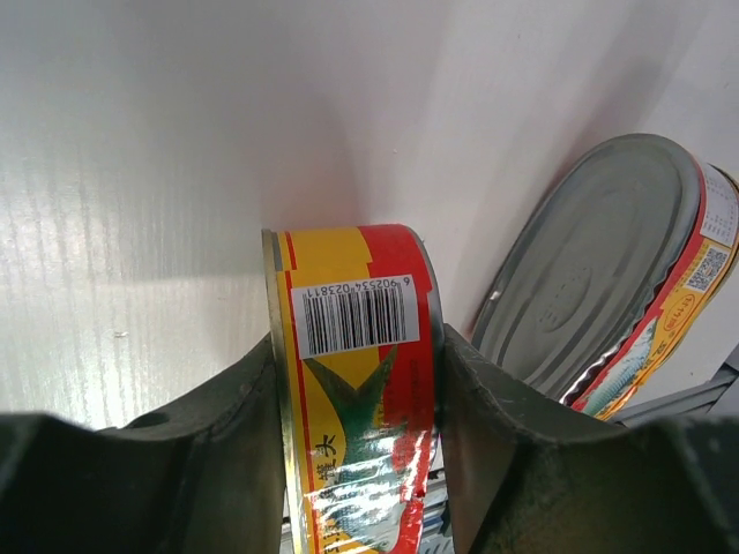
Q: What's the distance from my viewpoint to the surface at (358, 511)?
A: It's 13.5cm away.
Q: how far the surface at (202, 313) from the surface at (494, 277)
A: About 13.8cm.
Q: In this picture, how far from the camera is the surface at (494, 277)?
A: About 22.4cm.
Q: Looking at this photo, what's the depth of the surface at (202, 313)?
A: Maybe 16.0cm.
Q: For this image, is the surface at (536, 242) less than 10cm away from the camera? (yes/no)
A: No.
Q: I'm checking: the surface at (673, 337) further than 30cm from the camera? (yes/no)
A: No.
